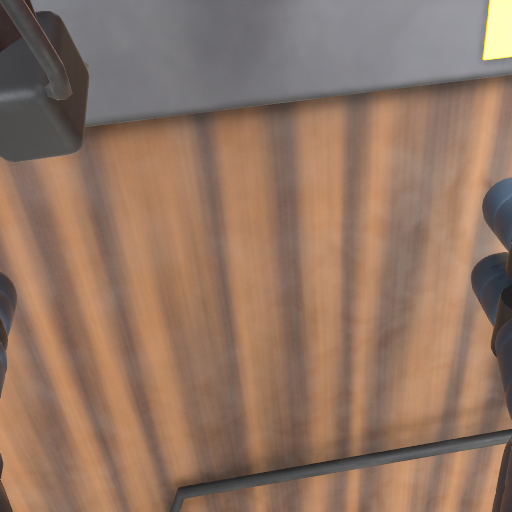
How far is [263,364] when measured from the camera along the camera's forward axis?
337 millimetres

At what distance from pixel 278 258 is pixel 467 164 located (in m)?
0.13

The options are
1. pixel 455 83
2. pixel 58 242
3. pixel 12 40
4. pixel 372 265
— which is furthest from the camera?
pixel 372 265

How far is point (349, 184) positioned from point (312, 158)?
0.03 meters

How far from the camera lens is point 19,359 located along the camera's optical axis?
0.32 m

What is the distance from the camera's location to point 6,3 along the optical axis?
6.6 cm

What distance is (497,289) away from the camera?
4.57 inches

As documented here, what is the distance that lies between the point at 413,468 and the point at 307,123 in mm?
331

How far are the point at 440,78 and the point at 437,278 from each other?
138mm

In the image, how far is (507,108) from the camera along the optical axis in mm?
265

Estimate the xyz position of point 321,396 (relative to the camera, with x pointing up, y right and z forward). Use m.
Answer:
(-0.113, 0.053, 0.357)

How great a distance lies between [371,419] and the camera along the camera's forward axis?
1.226ft

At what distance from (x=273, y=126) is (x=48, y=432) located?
0.952 feet

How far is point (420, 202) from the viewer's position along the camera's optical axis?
287mm

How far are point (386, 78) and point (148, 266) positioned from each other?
182mm

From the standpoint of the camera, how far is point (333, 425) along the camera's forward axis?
0.37 metres

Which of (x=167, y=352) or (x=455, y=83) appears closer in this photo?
(x=455, y=83)

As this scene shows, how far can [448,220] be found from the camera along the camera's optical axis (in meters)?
0.29

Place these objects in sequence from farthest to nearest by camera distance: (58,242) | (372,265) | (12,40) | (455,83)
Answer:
(372,265), (58,242), (455,83), (12,40)

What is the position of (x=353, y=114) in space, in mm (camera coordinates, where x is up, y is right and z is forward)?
(82, 57, 259)

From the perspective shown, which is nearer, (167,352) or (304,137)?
(304,137)

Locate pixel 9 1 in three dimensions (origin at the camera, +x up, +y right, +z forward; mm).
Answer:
(38, -36, 66)

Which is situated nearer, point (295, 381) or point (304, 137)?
point (304, 137)
